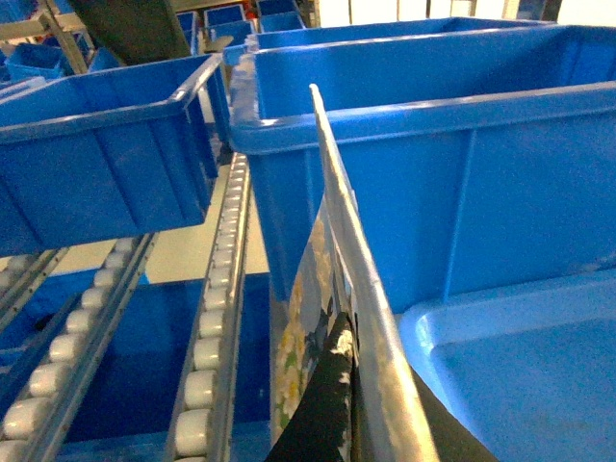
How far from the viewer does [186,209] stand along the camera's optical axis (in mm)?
521

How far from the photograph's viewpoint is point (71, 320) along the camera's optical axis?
39.9 cm

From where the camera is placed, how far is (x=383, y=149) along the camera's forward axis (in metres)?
0.228

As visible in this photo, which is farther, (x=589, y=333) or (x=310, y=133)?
(x=589, y=333)

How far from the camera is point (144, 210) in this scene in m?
0.510

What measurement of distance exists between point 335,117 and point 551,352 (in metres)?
0.234

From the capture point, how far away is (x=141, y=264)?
1.750 feet

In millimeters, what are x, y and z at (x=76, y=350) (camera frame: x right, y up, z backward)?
(-234, -107, -372)

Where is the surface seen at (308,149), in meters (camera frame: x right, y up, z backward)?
(-0.006, 0.051, -0.219)

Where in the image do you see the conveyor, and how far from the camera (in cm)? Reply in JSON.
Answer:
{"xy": [217, 290], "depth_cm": 41.4}

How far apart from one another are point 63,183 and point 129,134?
0.361 feet

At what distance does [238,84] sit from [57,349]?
299 millimetres

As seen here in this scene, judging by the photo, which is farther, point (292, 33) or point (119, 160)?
point (292, 33)

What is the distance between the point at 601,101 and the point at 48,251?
0.659m

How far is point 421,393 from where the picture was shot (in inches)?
2.81

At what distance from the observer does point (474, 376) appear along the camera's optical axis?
27.6cm

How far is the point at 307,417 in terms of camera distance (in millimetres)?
66

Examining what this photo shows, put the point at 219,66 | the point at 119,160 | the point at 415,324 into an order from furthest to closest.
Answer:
the point at 219,66
the point at 119,160
the point at 415,324

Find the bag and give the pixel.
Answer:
(332, 211)
